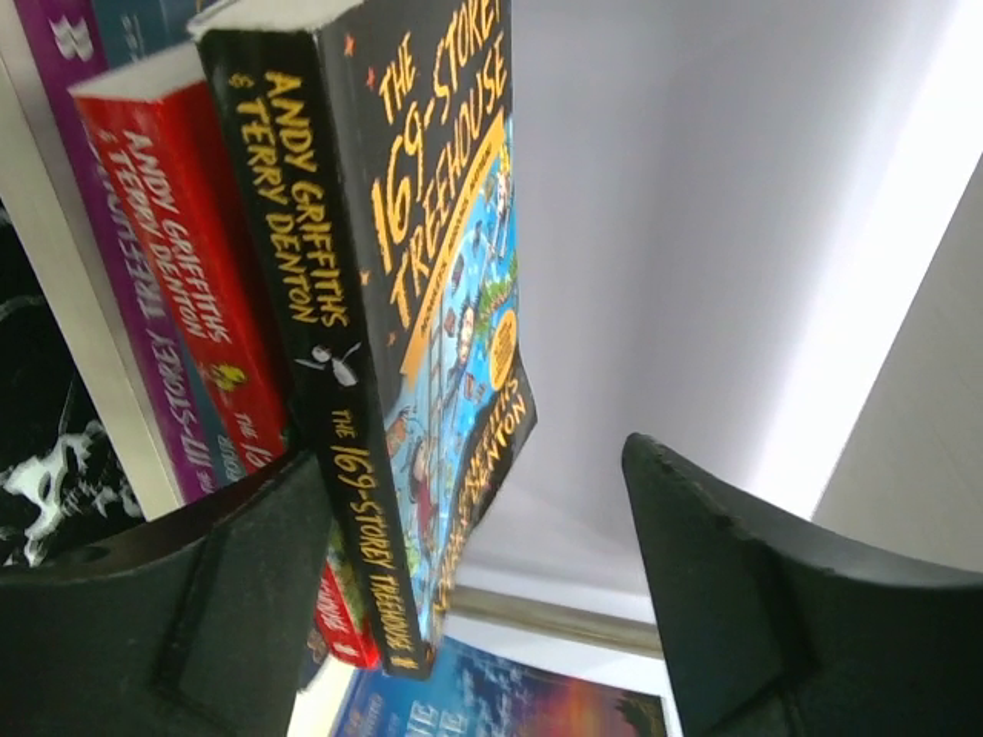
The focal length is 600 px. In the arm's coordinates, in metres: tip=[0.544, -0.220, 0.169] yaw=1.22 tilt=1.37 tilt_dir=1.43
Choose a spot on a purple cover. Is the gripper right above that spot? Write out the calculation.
Purple cover: pixel (59, 26)
Going straight down, the gripper lands at: (418, 440)
Error right in the picture ≈ 0.006 m (measured in the arm's xy plane; from this camera angle, the point appears left of the landing spot)
Error up in the picture ≈ 0.088 m
Picture right, in the arm's axes = (cos(yaw), sin(yaw)) = (cos(1.22), sin(1.22)) = (0.344, 0.939)
Picture up, in the arm's axes = (-sin(yaw), cos(yaw)) = (-0.939, 0.344)
Move = error right × picture right + error up × picture up = 0.006 × (0.344, 0.939) + 0.088 × (-0.939, 0.344) = (-0.081, 0.036) m
Target = tip + move = (0.544, -0.220) + (-0.081, 0.036) = (0.463, -0.184) m
Distance to move = √((-0.081)² + 0.036²) = 0.089 m
Lined up (within 0.02 m)? 0.089 ≥ 0.02, so no
